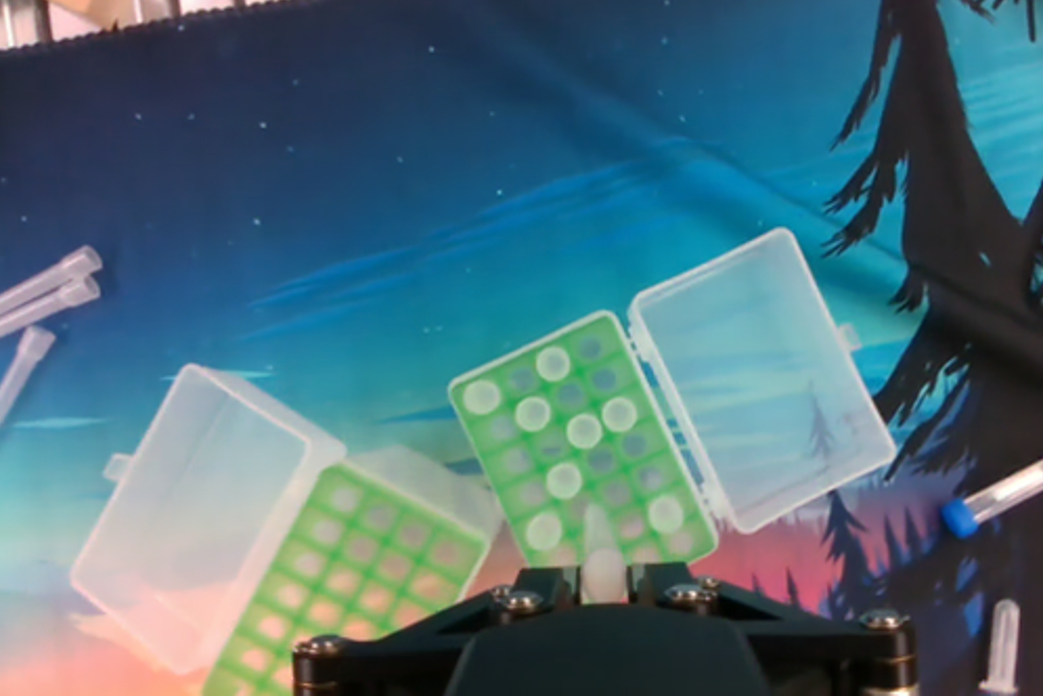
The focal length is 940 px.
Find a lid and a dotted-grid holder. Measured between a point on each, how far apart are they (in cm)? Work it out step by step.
Lid: pixel (742, 349), depth ≈ 57.6 cm
Dotted-grid holder: pixel (556, 405), depth ≈ 43.9 cm
Offset in the image plane ≈ 10.8 cm
Depth offset = 57.6 - 43.9 = 13.7 cm
Straight-line distance = √(offset in the image plane² + depth offset²) = √(10.8² + 13.7²) = 17.4 cm
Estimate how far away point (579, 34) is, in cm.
57.9
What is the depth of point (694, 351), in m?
0.58
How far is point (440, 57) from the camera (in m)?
0.58
